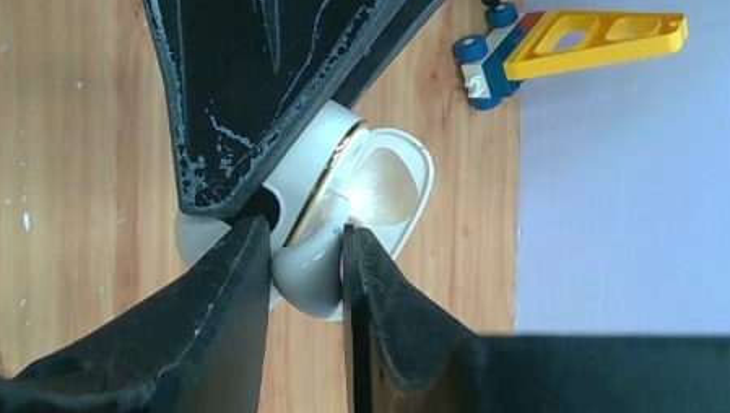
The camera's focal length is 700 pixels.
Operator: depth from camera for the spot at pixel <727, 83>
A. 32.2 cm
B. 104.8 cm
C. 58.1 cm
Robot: C
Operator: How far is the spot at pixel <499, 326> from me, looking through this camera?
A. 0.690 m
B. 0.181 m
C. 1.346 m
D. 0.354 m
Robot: A
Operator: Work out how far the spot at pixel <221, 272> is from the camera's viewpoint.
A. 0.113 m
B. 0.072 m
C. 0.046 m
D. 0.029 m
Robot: A
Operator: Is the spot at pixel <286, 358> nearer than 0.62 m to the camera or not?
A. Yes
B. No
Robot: A
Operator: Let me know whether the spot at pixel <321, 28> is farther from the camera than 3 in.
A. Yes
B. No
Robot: A
